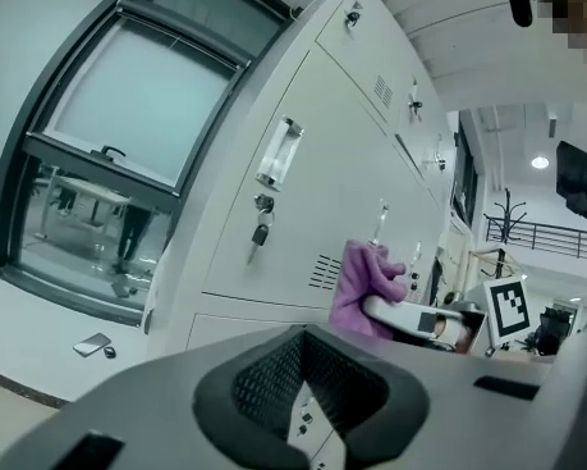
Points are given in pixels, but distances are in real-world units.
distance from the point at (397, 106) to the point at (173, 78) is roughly 1032 mm
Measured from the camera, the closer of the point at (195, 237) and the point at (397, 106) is the point at (195, 237).
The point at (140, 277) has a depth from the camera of 843 mm.
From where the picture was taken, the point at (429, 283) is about 1164 mm away.
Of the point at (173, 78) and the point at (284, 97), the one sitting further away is the point at (173, 78).
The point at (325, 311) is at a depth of 386 mm.
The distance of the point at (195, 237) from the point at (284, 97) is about 237 mm.
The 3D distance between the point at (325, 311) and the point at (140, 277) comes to 968 mm.
